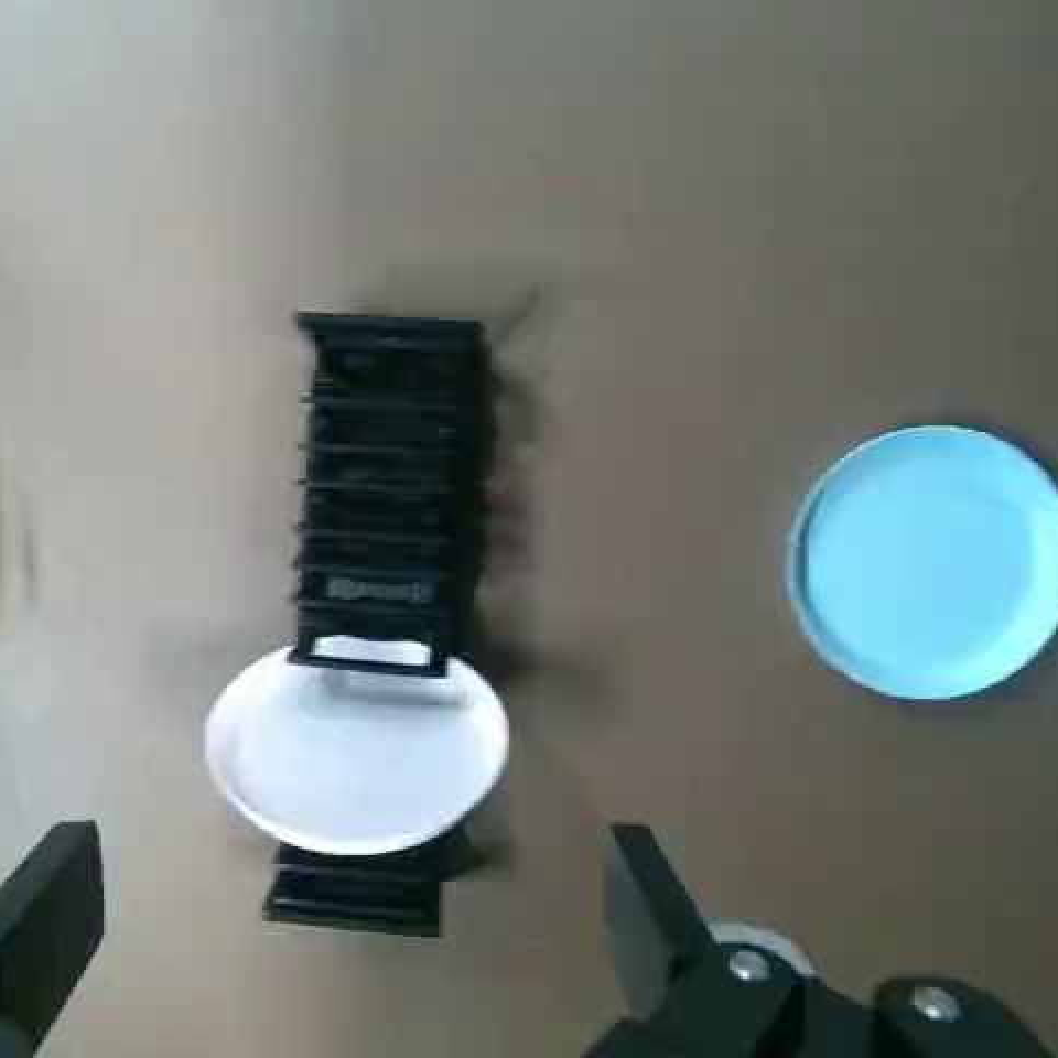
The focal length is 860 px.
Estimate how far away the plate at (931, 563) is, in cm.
58.6
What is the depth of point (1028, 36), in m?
0.561
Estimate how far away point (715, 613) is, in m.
0.601
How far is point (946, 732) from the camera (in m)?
0.594
